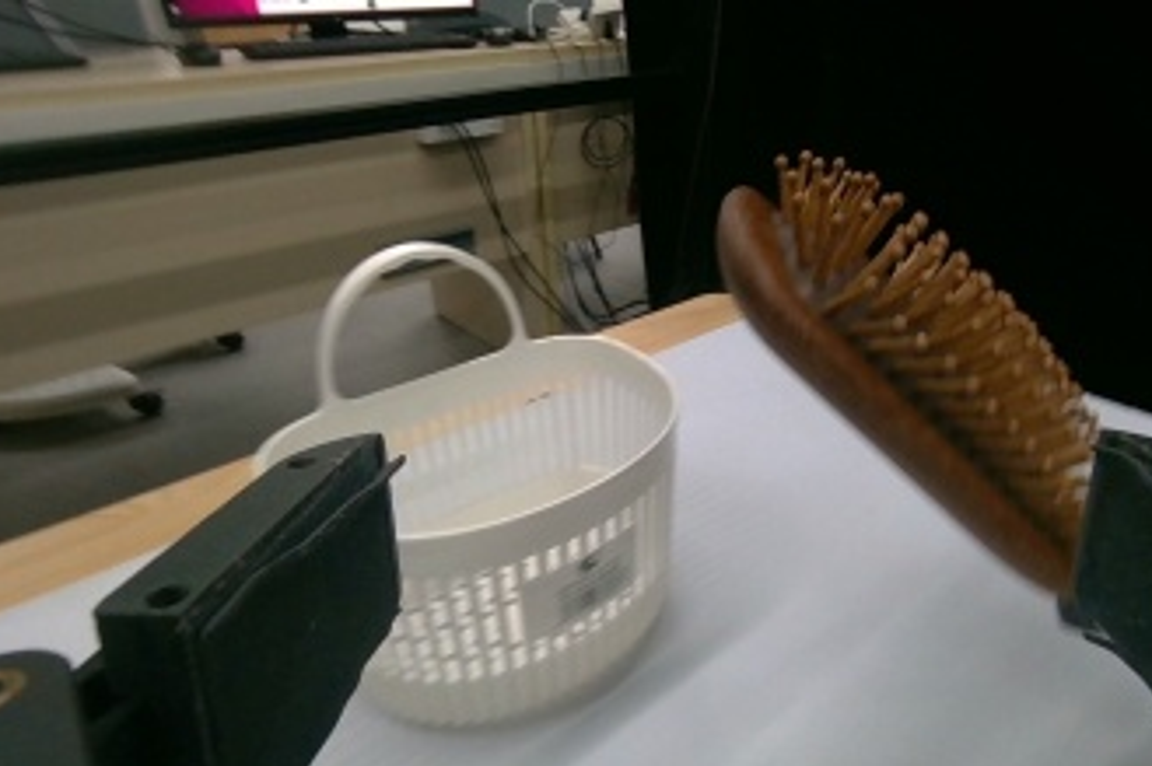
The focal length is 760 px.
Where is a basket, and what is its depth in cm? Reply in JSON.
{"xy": [530, 431], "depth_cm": 35.8}
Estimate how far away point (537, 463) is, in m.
0.367
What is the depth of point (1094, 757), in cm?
27.4
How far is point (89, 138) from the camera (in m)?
0.859
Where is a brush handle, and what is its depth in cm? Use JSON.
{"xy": [803, 341], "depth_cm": 16.1}
